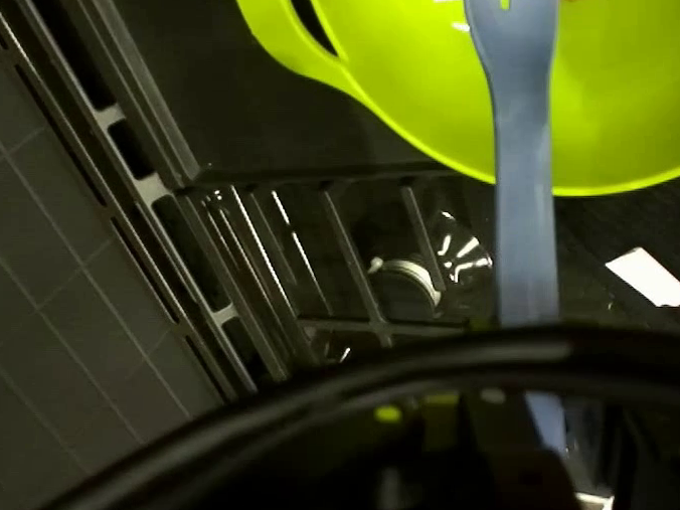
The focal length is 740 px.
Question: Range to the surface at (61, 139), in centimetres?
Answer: 54.2

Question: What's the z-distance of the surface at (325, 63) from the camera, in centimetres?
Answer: 29.7

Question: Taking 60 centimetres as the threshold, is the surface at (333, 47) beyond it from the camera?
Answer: no

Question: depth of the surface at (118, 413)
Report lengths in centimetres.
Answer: 61.0

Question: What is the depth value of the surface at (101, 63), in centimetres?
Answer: 48.7

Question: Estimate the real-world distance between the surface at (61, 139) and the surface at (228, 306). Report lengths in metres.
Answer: 0.178

